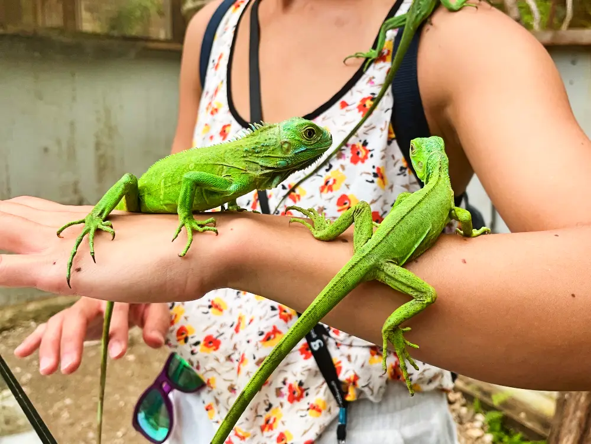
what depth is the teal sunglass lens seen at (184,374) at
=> Maybe 0.503 m.
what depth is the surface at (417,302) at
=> Maybe 0.313 m.
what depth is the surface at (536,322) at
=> Maybe 0.301 m.
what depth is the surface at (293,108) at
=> Maybe 0.489 m.
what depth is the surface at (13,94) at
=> Maybe 0.574 m.
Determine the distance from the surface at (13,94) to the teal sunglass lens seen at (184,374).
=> About 0.347 m.
